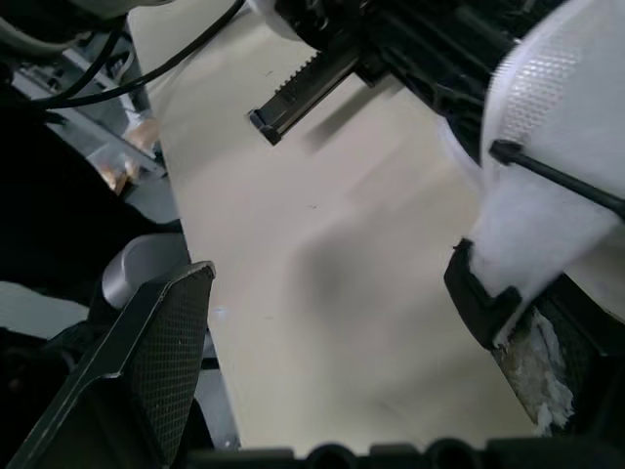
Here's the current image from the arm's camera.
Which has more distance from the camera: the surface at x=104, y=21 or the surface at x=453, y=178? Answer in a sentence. Seen from the camera, of the surface at x=453, y=178 and the surface at x=104, y=21 the further one is the surface at x=104, y=21.
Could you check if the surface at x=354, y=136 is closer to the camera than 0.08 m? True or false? False.
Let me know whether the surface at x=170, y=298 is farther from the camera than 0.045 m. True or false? True.
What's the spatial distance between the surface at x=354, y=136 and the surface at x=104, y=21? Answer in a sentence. The direct distance between the surface at x=354, y=136 and the surface at x=104, y=21 works out to 0.150 m.
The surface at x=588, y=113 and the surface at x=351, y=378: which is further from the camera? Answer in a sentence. Of the two, the surface at x=588, y=113 and the surface at x=351, y=378, the farther is the surface at x=351, y=378.
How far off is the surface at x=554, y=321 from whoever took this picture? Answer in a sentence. The camera sees the surface at x=554, y=321 at a depth of 0.067 m.
